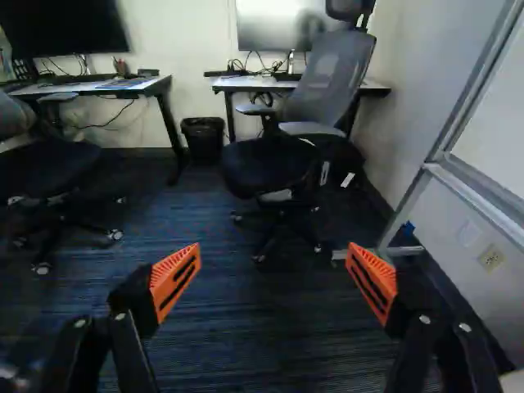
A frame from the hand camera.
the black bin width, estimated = 0.34 m.
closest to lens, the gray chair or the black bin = The gray chair.
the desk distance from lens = 1.36 m.
